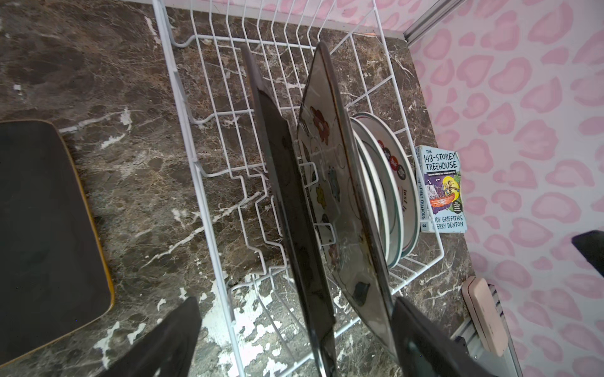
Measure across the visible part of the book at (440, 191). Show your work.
True size ≈ 19.7 cm
Edges: (438, 148), (443, 233)
Apparent size = √((443 − 438)² + (233 − 148)²) = 85 px
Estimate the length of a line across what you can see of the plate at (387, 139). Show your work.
True size ≈ 14.6 cm
Edges: (373, 115), (416, 243)
Apparent size = √((416 − 373)² + (243 − 115)²) = 135 px
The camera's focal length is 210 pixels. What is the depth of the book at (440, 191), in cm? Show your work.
Distance = focal length × true size ÷ apparent size = 210 × 19.7 ÷ 85 = 48.7 cm
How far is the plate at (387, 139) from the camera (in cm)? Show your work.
Distance = focal length × true size ÷ apparent size = 210 × 14.6 ÷ 135 = 22.7 cm
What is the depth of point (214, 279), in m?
0.287
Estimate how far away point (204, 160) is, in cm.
30.5
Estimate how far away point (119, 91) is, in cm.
27.2
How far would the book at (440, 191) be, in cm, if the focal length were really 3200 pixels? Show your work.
Distance = focal length × true size ÷ apparent size = 3200 × 19.7 ÷ 85 = 741.6 cm
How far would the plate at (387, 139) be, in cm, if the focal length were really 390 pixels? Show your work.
Distance = focal length × true size ÷ apparent size = 390 × 14.6 ÷ 135 = 42.2 cm
